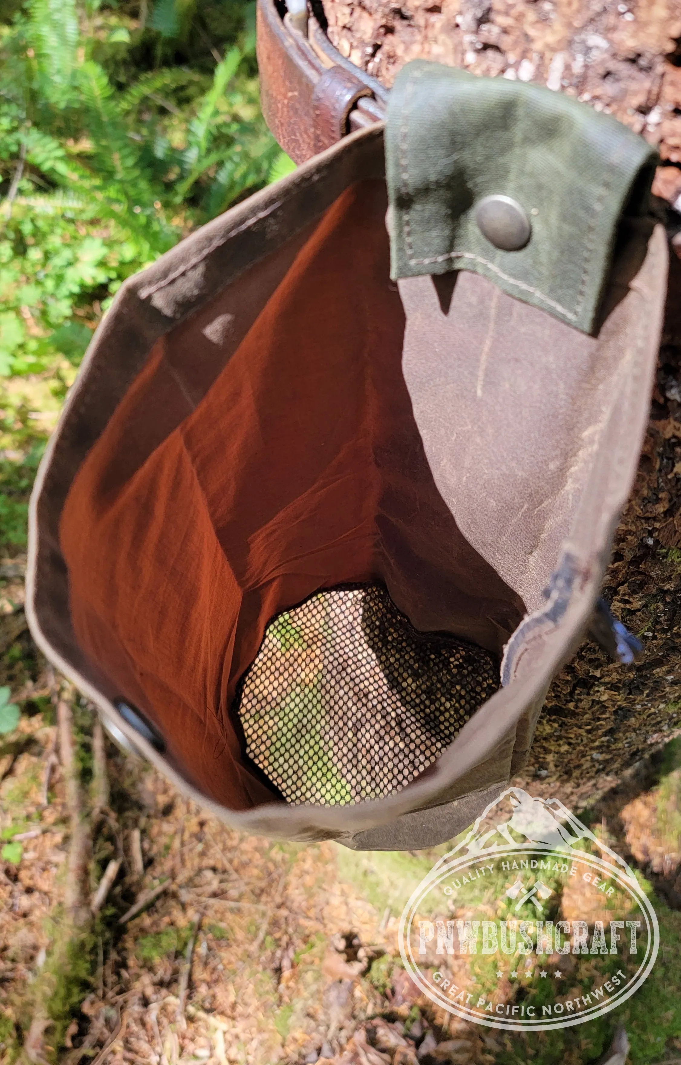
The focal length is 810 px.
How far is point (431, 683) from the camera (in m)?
0.410
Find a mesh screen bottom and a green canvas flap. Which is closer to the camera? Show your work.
Mesh screen bottom: pixel (356, 696), depth ≈ 41.0 cm
Green canvas flap: pixel (515, 164), depth ≈ 20.8 cm
Depths: 20.8 < 41.0
Answer: green canvas flap
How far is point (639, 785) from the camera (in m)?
0.554
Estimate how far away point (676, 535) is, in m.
0.270
